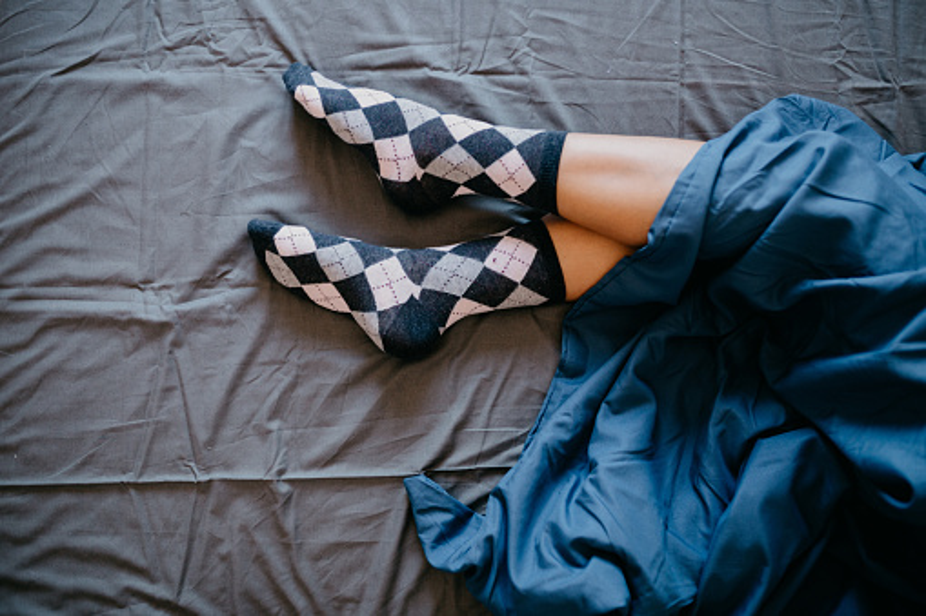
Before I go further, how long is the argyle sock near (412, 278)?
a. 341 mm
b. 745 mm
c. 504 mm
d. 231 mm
a

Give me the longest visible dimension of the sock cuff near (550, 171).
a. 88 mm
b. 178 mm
a

